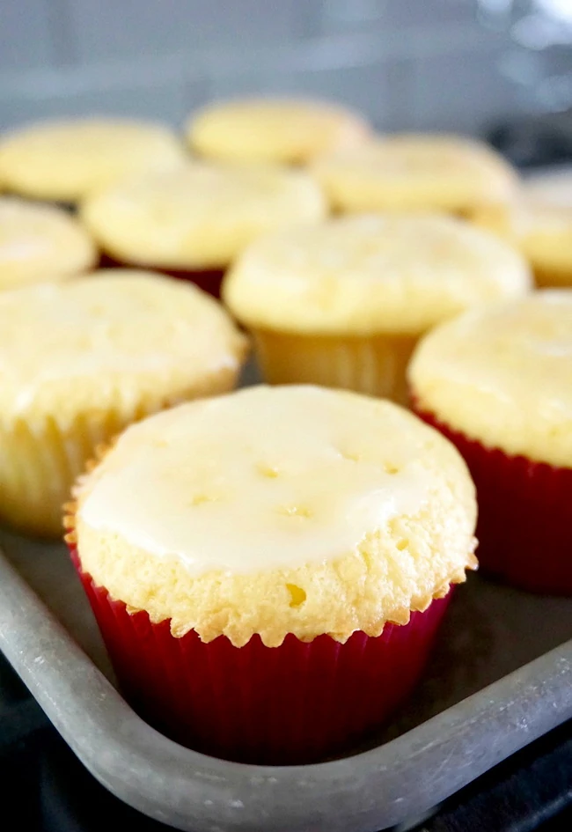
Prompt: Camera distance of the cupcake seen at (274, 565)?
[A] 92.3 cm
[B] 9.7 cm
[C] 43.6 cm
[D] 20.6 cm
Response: D

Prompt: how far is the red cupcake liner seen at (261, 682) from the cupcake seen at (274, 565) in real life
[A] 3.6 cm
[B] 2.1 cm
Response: B

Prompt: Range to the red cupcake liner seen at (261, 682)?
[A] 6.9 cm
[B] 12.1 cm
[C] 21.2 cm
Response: C

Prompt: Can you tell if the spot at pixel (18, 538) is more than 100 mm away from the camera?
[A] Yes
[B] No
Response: A

